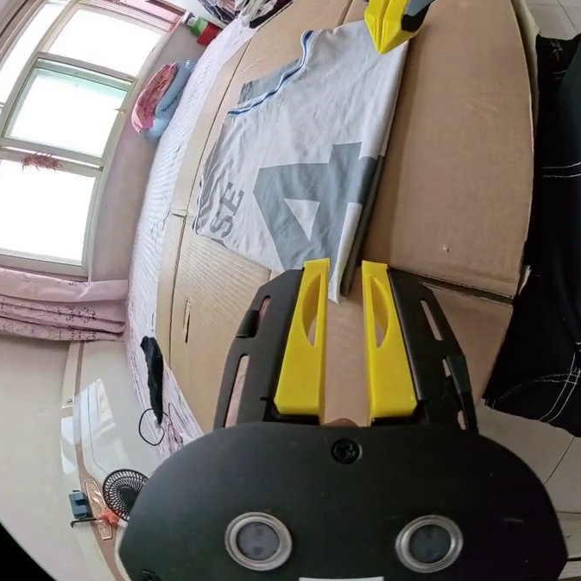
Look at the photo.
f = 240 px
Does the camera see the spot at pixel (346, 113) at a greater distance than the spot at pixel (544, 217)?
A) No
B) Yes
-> B
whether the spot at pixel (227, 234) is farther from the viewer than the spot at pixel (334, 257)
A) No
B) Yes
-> B
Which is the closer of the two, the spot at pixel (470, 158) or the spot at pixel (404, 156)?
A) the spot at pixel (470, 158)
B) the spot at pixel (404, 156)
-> A
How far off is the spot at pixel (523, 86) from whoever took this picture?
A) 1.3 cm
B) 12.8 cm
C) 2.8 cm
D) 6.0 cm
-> B
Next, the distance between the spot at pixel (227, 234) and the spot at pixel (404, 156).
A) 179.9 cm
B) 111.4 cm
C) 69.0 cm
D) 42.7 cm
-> D
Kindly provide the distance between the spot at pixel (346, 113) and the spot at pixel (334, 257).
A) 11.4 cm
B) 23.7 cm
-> B
